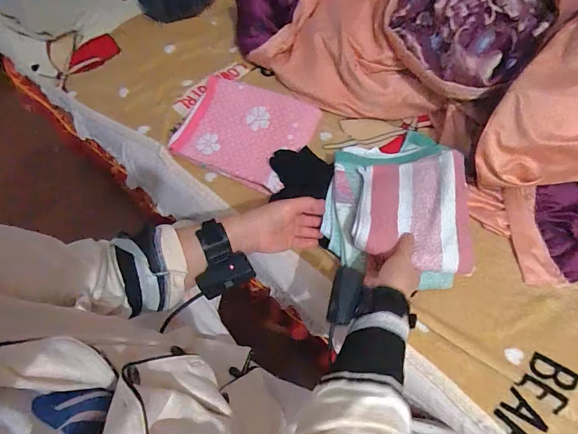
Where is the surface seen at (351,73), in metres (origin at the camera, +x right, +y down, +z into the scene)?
(0.120, -0.277, 0.698)

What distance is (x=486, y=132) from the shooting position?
537mm

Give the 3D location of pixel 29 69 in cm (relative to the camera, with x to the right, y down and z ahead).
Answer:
(-62.3, -35.3, 86.6)

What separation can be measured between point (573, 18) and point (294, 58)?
1.513 feet

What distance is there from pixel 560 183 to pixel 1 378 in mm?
693

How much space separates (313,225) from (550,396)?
39.6 cm

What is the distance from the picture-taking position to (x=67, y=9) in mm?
1000

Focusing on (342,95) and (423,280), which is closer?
(423,280)

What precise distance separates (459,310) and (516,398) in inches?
5.05

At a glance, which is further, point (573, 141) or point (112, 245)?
point (573, 141)

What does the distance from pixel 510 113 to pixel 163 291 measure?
54.1cm

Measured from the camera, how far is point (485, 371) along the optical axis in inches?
19.79

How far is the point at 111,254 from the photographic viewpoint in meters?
0.433

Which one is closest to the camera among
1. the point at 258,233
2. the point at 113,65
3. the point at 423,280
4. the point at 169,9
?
the point at 258,233

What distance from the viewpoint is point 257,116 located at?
2.310ft

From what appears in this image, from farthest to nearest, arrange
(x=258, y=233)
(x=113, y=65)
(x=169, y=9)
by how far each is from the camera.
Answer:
(x=169, y=9) > (x=113, y=65) > (x=258, y=233)

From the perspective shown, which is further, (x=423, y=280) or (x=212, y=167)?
(x=212, y=167)

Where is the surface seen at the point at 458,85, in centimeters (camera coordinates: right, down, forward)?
(27.5, -21.4, 58.8)

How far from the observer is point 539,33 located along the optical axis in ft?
2.031

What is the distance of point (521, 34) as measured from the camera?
24.60 inches

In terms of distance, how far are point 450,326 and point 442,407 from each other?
111 millimetres

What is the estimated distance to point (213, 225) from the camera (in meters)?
0.481

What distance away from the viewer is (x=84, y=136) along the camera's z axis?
86.6cm
